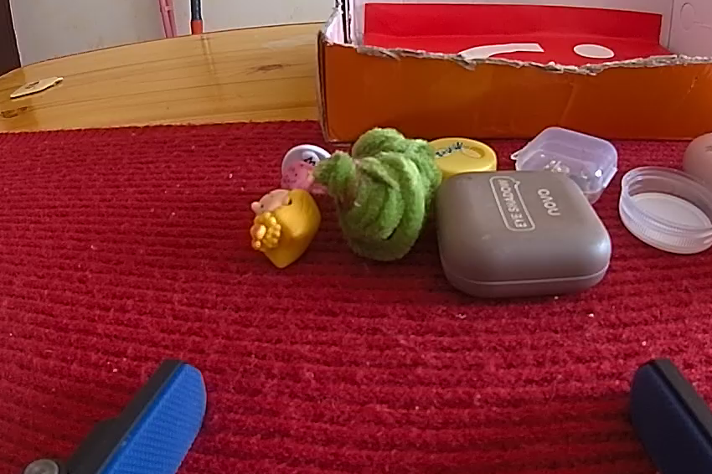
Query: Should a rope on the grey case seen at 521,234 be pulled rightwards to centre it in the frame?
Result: no
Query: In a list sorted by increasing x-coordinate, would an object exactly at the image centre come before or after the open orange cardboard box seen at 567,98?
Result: before
